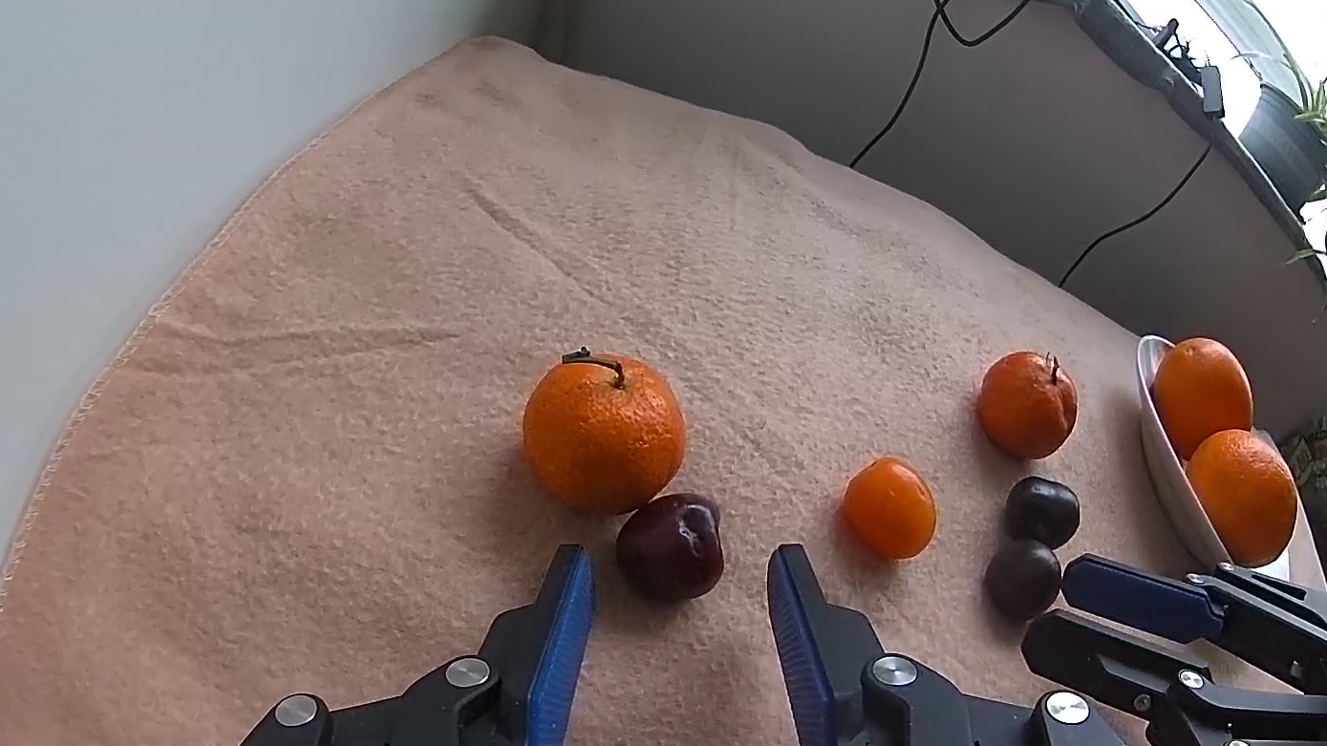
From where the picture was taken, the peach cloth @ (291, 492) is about one hundred eight millimetres away.
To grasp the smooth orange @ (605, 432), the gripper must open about thirty-five millimetres.
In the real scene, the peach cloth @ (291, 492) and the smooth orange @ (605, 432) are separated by seventy-two millimetres, point to point.
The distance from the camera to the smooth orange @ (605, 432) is one hundred nineteen millimetres.
